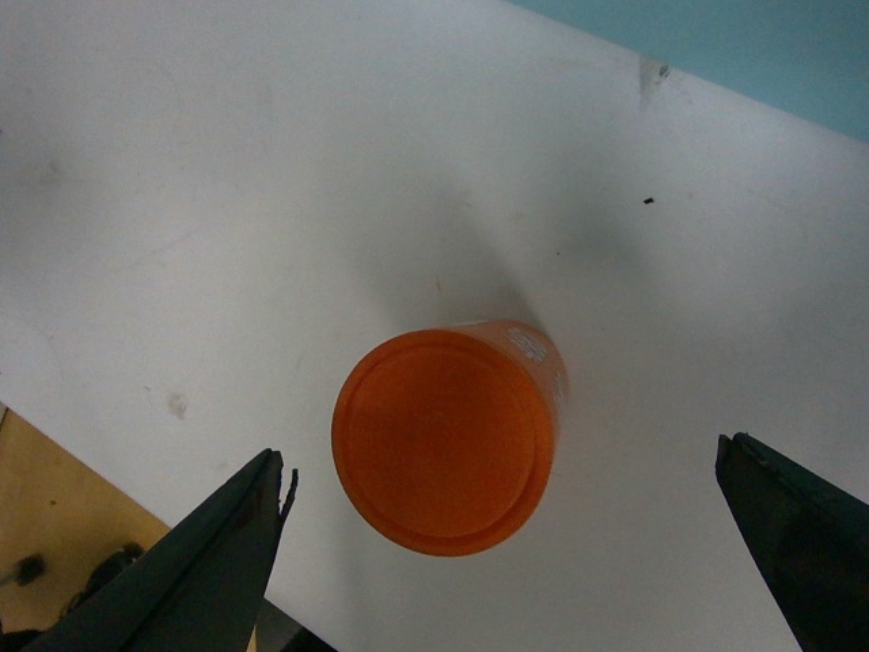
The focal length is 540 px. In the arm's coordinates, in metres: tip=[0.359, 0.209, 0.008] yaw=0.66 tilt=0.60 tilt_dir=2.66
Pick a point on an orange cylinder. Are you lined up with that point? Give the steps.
Orange cylinder: at (448, 414)
Spot straight below the gripper: (480, 451)
Error right in the image ≈ -0.006 m
Error up in the image ≈ 0.006 m
Image right, in the arm's axes = (cos(yaw), sin(yaw)) = (cos(0.66), sin(0.66)) = (0.790, 0.613)
Image up, in the arm's axes = (-sin(yaw), cos(yaw)) = (-0.613, 0.790)
Move = error right × image right + error up × image up = -0.006 × (0.790, 0.613) + 0.006 × (-0.613, 0.790) = (-0.008, 0.001) m
Target = tip + move = (0.359, 0.209) + (-0.008, 0.001) = (0.351, 0.210) m
Length of the move = √((-0.008)² + 0.001²) = 0.008 m
Lined up (within 0.02 m)? 0.008 < 0.02, so yes
